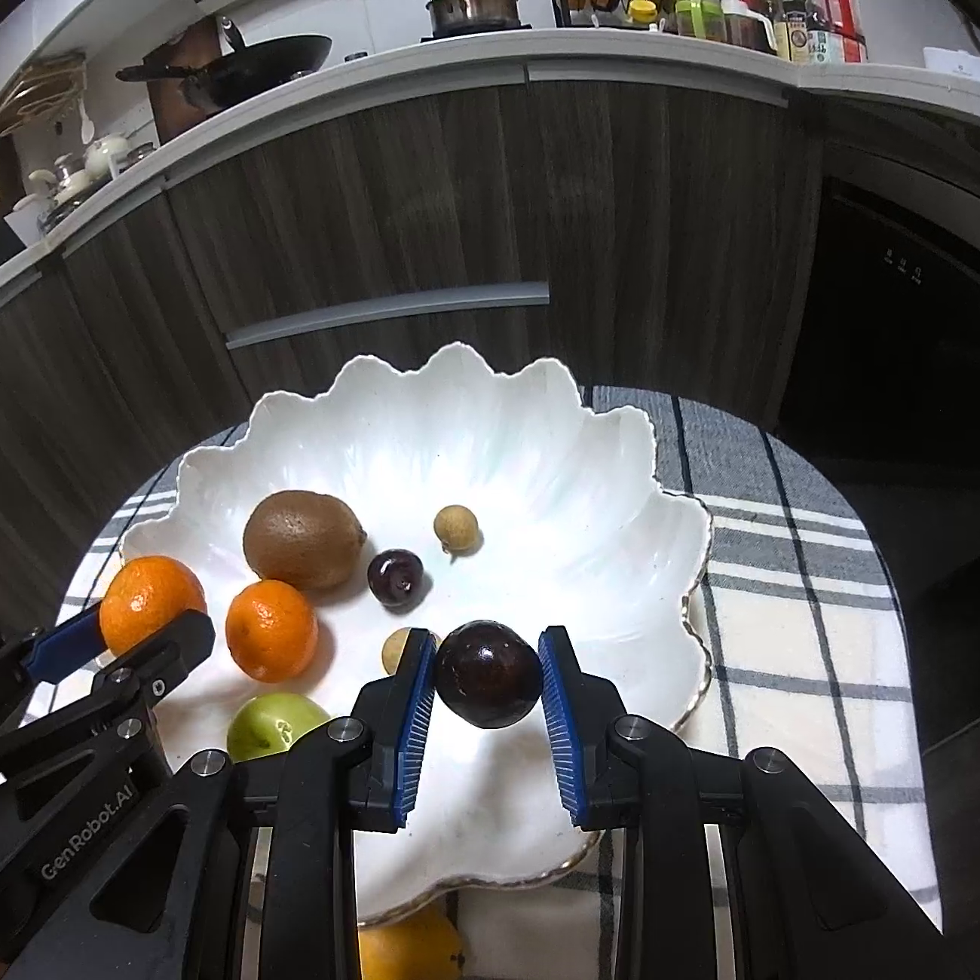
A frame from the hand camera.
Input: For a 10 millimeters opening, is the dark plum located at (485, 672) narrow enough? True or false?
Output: false
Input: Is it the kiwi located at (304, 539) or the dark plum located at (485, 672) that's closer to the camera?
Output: The dark plum, it seems.
